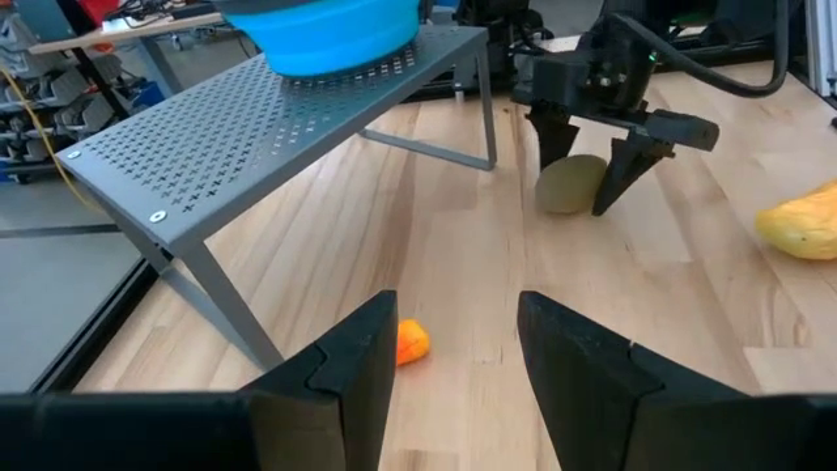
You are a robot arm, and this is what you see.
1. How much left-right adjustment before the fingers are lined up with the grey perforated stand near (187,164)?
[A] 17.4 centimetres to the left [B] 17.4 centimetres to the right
A
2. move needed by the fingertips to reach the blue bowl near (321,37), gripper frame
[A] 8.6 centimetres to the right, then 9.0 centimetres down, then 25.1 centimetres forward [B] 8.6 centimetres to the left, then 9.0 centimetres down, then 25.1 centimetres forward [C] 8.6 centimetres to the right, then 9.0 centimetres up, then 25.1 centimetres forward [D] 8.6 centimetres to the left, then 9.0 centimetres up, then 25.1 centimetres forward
D
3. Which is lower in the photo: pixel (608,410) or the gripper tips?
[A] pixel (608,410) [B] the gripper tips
A
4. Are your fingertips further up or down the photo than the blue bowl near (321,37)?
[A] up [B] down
B
